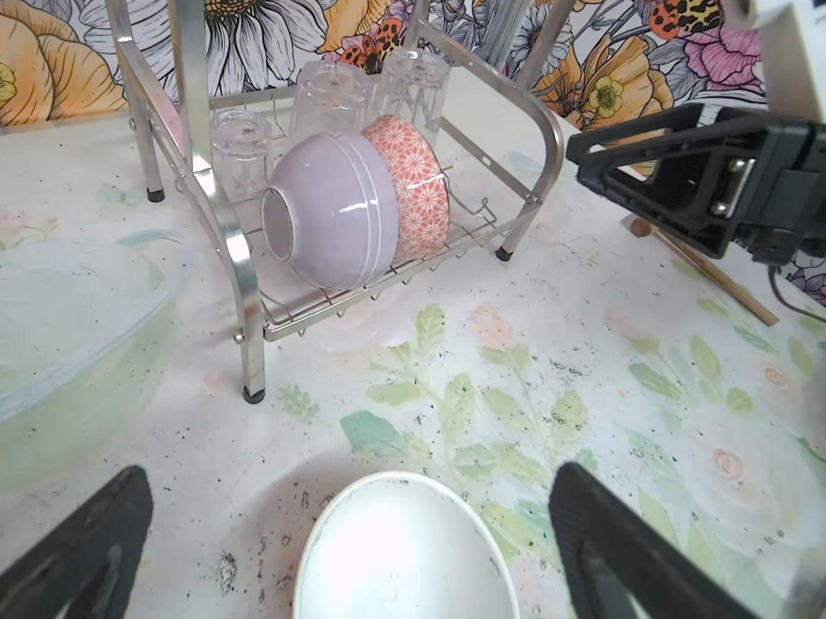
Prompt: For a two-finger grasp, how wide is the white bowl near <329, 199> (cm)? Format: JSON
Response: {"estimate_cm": 9.6}

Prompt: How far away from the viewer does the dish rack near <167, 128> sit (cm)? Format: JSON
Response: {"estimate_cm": 25.3}

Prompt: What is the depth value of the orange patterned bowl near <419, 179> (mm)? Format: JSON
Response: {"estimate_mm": 295}

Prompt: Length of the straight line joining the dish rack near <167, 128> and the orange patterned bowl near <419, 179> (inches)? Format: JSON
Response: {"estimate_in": 6.6}

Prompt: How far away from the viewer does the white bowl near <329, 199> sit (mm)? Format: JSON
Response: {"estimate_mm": 266}

